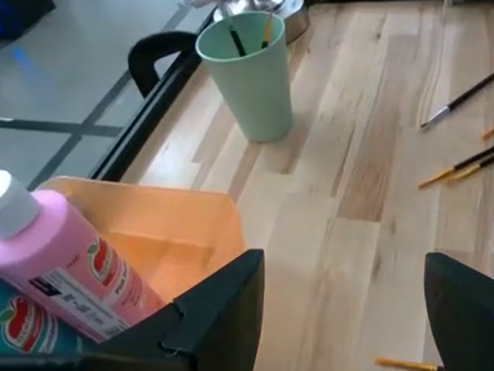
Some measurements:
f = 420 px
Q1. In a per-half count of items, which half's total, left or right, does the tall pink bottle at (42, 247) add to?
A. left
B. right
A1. A

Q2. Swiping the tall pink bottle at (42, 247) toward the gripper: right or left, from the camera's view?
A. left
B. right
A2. B

